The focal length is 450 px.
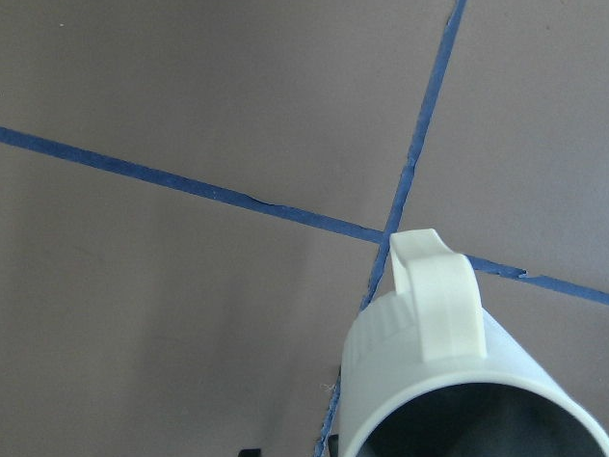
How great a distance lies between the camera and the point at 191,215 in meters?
0.319

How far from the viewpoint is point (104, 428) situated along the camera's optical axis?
1.100ft

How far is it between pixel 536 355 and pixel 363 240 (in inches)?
7.35

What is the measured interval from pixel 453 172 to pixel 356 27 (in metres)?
0.128

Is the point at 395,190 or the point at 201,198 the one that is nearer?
the point at 201,198

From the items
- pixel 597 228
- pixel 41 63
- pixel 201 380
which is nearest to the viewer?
pixel 41 63

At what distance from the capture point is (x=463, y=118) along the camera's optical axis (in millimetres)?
337

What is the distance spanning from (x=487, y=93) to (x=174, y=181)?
0.239 metres

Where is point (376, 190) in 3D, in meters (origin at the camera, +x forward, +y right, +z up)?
(0.336, 0.054, 0.029)

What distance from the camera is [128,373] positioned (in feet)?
1.087

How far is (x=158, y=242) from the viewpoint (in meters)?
0.319

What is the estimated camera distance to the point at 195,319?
0.332 metres

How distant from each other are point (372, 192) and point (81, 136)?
206mm

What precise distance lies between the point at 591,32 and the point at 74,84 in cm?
37.7

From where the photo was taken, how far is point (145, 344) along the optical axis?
12.97 inches

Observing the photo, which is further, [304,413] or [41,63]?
[304,413]

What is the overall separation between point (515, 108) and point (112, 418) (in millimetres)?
385

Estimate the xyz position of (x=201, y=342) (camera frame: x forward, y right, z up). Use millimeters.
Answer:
(336, -77, -86)

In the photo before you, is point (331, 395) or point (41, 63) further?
point (331, 395)

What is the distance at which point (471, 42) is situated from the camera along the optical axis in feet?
1.077

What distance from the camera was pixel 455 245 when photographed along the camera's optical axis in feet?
1.160

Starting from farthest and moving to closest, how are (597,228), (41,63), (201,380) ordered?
(597,228) → (201,380) → (41,63)

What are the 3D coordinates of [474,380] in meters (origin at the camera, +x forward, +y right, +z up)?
(0.152, 0.058, -0.052)
